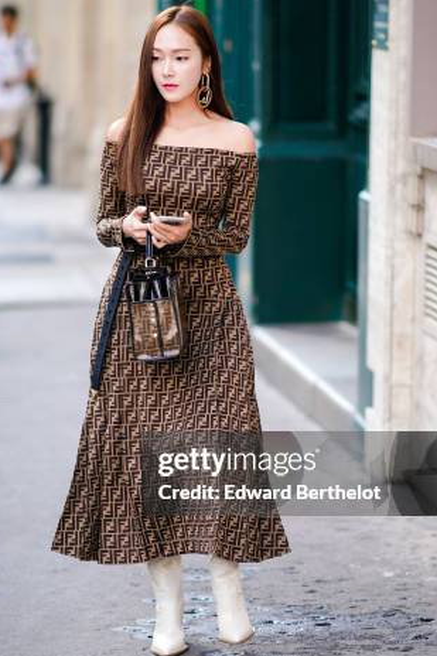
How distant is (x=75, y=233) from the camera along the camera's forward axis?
17275mm

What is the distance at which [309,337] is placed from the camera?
34.8 feet

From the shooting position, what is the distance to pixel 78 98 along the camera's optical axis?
21.3 meters

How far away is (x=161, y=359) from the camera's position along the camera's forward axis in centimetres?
553

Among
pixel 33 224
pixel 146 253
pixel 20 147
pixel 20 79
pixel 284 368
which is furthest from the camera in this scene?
pixel 20 147

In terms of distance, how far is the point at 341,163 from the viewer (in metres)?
10.7

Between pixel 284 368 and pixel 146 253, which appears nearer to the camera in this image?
pixel 146 253

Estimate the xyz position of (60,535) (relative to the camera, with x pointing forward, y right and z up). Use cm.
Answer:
(581, -47, -62)

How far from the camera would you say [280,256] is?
1075 centimetres

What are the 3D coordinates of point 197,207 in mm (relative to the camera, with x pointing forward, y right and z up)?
(5691, -62, 352)

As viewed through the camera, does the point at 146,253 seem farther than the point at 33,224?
No

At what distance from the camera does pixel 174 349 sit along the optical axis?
5.53 metres

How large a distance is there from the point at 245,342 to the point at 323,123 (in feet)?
16.9

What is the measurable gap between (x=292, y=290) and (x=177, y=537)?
5.20 meters

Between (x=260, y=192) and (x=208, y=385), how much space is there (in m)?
4.97

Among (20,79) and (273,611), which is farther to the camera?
(20,79)

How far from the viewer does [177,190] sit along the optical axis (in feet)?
18.6

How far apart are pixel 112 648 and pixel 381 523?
6.10ft

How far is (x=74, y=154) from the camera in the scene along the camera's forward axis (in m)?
21.6

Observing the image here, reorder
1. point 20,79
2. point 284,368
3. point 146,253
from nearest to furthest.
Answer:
1. point 146,253
2. point 284,368
3. point 20,79

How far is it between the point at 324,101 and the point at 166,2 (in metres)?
2.66

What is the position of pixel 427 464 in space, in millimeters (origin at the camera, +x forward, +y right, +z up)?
(7625, 817, -533)

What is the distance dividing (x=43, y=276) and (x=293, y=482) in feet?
20.6
